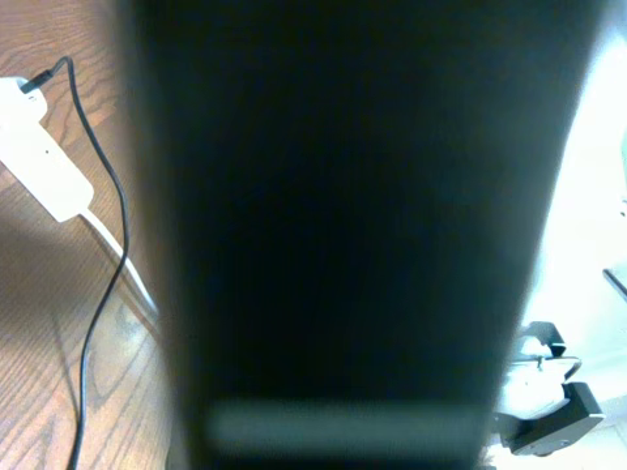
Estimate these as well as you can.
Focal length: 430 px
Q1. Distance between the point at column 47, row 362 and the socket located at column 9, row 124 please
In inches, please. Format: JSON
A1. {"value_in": 9.2}

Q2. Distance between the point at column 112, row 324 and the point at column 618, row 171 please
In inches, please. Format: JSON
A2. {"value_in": 168.2}

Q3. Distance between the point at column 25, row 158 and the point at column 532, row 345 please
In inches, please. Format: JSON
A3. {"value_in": 20.9}

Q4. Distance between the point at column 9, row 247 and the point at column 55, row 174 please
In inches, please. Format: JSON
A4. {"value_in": 3.9}

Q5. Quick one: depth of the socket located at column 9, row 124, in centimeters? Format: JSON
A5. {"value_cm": 40.4}

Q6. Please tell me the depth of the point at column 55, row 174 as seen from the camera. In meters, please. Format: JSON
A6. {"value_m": 0.463}

